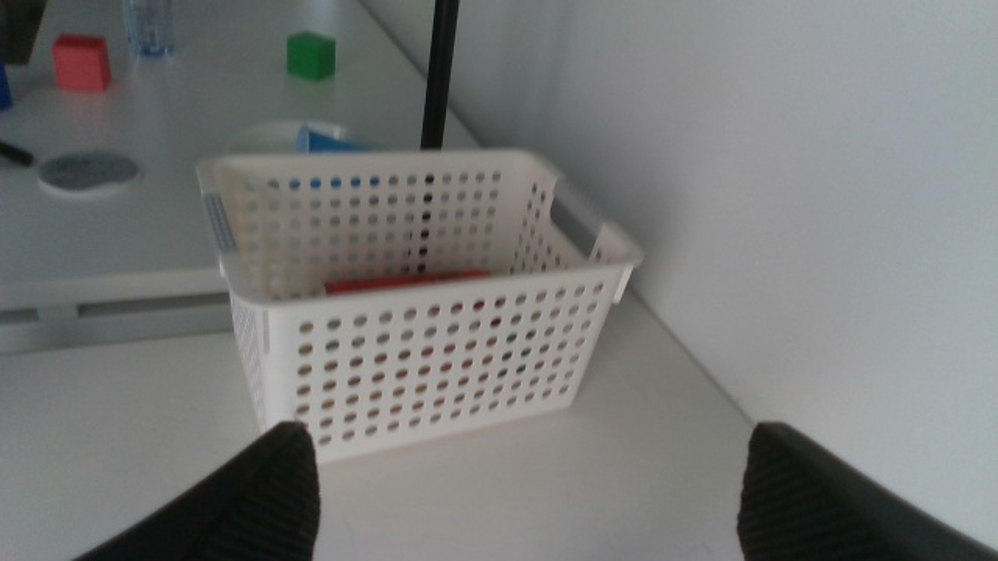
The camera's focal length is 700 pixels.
1. Give me the depth of the green block near <311, 55>.
A. 100.1 cm
B. 48.9 cm
A
2. closest to cam between the red block near <81, 61> and the black pole near <442, 70>?
A. the red block
B. the black pole
B
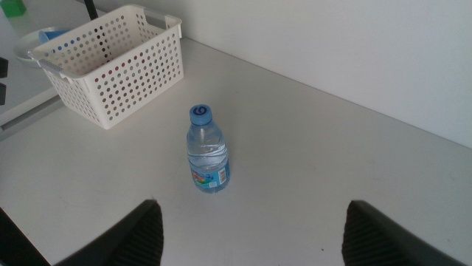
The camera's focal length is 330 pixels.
3. Give me the depth of the dustbin near <110, 63>.
A. 120.2 cm
B. 476.0 cm
C. 60.4 cm
D. 239.2 cm
C
